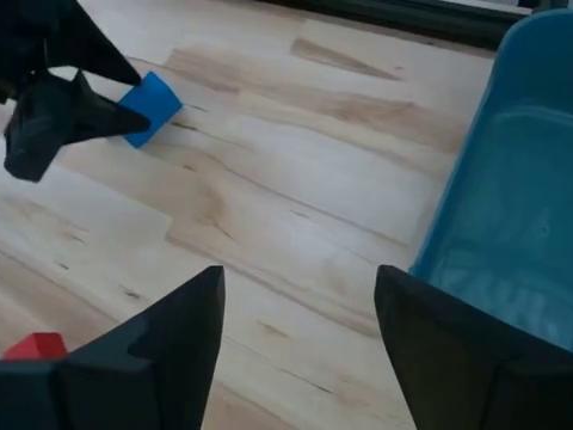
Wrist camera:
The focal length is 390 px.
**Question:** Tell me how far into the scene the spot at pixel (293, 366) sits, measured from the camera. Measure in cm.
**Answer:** Around 27.5 cm.

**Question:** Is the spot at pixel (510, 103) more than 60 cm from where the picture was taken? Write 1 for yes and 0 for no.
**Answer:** 0

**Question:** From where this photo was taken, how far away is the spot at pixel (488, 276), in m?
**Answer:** Around 0.268 m.

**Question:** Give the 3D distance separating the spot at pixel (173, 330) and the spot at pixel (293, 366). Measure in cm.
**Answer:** Around 22.7 cm.

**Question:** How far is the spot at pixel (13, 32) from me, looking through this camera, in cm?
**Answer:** Around 23.3 cm.

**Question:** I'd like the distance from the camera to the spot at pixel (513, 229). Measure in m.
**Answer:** Around 0.274 m.

